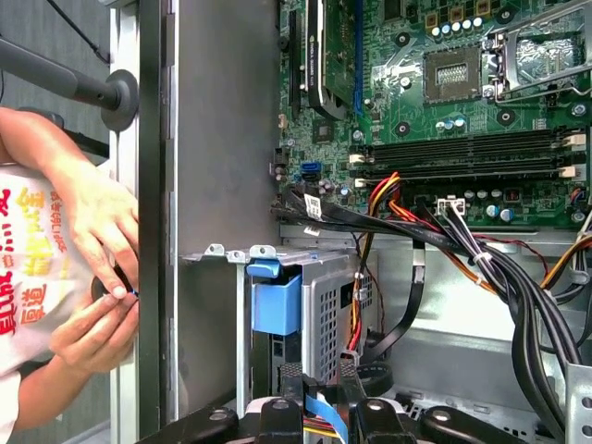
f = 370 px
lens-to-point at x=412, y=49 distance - 297 mm
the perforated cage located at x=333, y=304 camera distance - 237 mm
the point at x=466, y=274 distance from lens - 272 mm
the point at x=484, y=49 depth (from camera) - 271 mm
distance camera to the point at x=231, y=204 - 298 mm
